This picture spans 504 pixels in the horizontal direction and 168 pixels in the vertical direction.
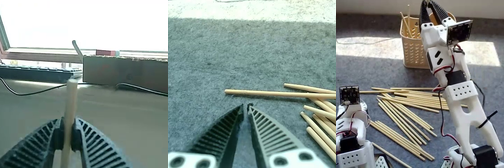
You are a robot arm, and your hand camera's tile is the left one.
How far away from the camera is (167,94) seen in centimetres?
30.2

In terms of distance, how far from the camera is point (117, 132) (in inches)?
14.22

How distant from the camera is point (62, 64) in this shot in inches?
31.40

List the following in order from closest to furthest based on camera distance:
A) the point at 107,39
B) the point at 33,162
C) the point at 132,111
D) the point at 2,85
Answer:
the point at 33,162 < the point at 132,111 < the point at 2,85 < the point at 107,39

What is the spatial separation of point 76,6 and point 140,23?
0.730ft

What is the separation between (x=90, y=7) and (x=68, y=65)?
23.2 centimetres

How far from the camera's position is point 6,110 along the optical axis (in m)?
0.44

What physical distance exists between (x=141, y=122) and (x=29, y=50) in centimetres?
62.3

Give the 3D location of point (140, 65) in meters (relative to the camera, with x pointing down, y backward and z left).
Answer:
(-0.028, -0.306, -0.085)

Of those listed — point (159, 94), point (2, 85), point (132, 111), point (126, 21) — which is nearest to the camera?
point (159, 94)

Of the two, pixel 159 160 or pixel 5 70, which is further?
pixel 5 70

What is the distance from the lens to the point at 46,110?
40.1 cm

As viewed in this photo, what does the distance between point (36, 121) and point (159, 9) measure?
0.49 meters

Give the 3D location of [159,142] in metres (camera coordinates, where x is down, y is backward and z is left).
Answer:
(0.098, -0.342, -0.125)

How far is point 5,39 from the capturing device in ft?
2.78

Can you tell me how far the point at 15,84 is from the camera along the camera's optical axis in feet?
1.24

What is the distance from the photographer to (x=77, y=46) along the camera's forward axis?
2.214 feet

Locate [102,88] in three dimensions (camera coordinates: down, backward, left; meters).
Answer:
(0.007, -0.337, -0.031)

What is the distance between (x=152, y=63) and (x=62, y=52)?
0.53 m

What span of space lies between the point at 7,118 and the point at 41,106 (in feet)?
0.31

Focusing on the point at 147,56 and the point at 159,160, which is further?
the point at 147,56

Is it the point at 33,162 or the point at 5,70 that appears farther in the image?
the point at 5,70

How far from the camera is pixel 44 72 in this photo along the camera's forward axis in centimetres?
37.8
